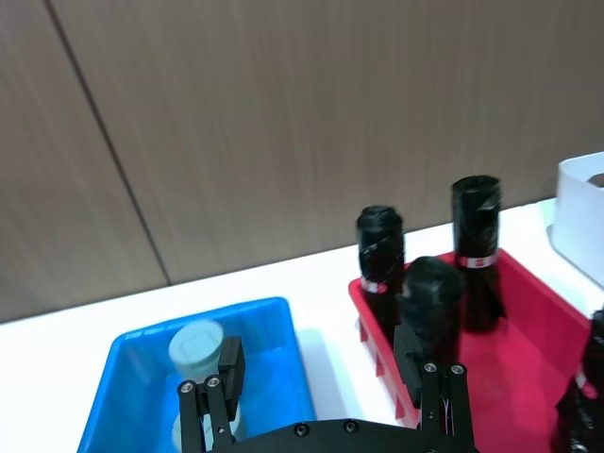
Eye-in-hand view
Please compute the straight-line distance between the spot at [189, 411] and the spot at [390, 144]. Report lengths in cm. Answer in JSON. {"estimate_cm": 43.1}
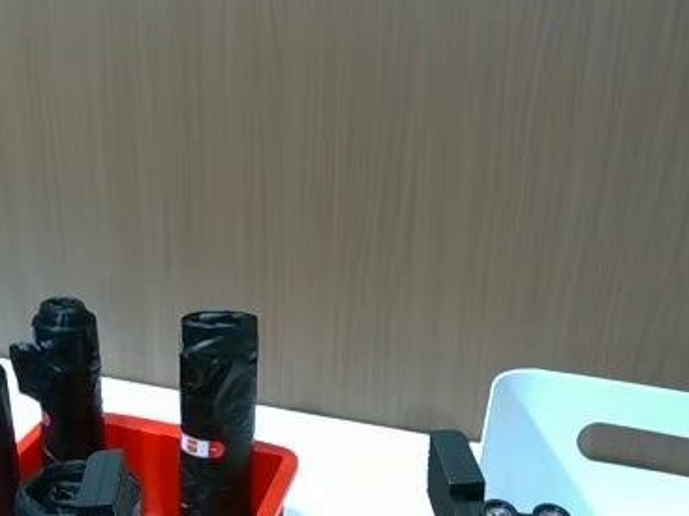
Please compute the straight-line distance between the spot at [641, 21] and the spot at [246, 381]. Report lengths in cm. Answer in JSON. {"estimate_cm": 34.5}
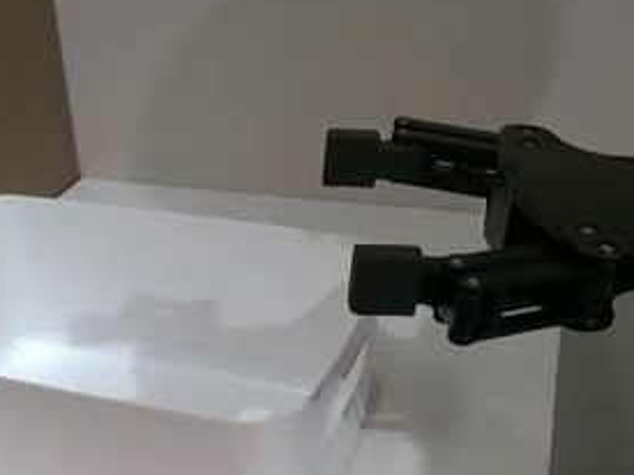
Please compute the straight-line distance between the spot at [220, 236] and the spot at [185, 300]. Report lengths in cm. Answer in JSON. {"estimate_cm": 5.8}
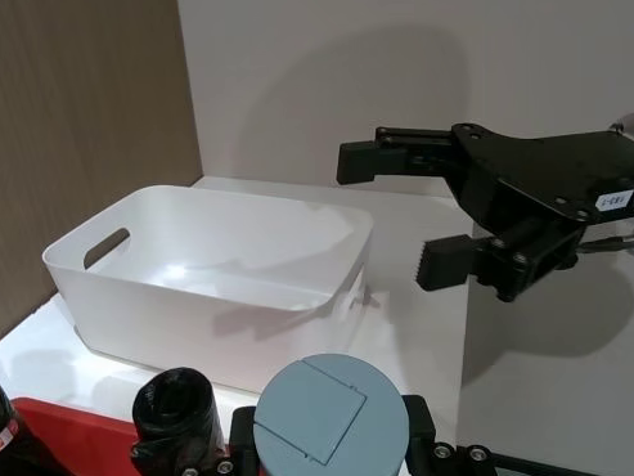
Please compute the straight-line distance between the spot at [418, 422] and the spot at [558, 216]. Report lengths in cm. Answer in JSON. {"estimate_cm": 9.4}
